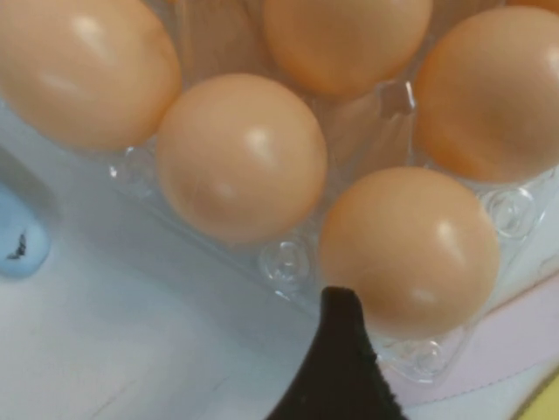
> farther from camera: the spot at pixel column 358, row 381 than the spot at pixel column 518, row 115? (Y/N)
N
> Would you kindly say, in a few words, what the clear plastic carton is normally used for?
Holding and protecting eggs
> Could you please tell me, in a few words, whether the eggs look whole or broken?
Whole, no visible cracks
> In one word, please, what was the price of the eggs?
Unknown
> What distance separates the spot at pixel column 253, row 344 from the camera (metres)? Use a full sentence.
The distance between the lens and the spot at pixel column 253, row 344 is 0.183 m.
> Is the corner egg seen at column 409, row 249 less than 0.07 m out from the lens? (Y/N)
N
> At what distance from the camera does the spot at pixel column 167, row 240 appear (metres)? Use a full sentence.
By my estimate, the spot at pixel column 167, row 240 is 0.186 m from the camera.
